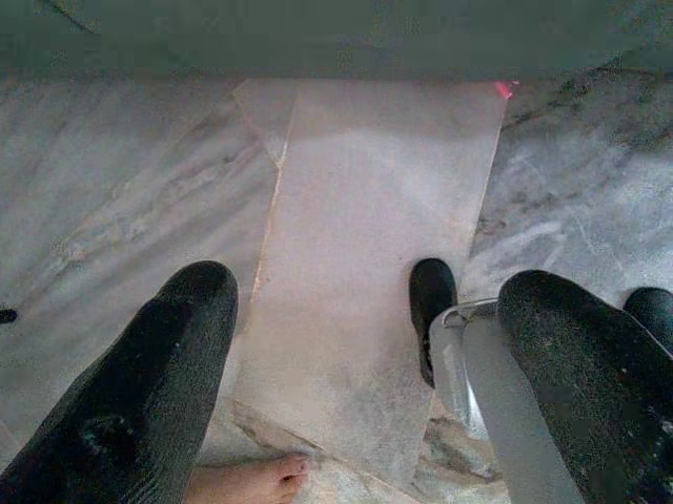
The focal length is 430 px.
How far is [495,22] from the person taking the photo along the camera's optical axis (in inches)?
12.91

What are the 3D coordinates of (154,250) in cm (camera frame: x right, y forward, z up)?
(-30.0, 68.8, 0.5)

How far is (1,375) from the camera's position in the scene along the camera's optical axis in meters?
0.726

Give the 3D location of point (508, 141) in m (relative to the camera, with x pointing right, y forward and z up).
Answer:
(0.244, 0.616, 0.163)

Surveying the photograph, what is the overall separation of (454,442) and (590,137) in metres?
0.488

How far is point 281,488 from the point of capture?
2.119 ft

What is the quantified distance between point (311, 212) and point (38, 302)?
491 millimetres

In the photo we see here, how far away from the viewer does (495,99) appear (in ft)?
2.017

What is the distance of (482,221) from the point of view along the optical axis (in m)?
0.624

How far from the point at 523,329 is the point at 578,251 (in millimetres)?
597

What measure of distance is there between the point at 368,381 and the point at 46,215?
597 millimetres

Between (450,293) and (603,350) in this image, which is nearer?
(603,350)

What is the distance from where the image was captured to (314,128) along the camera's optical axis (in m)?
0.646

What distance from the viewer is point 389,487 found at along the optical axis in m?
0.653

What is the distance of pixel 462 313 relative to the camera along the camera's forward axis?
336 millimetres

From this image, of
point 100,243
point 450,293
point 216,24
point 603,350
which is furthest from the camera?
point 100,243

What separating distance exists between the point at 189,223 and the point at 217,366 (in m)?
0.631

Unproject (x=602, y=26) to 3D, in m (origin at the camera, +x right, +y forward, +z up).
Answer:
(0.206, 0.332, 0.178)

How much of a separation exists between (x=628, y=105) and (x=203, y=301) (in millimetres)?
707

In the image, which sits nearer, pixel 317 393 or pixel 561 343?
pixel 561 343

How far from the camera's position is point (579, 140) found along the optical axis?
23.82 inches

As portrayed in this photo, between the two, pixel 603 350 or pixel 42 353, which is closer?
pixel 603 350

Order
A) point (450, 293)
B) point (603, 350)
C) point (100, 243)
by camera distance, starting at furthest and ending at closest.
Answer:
point (100, 243) → point (450, 293) → point (603, 350)
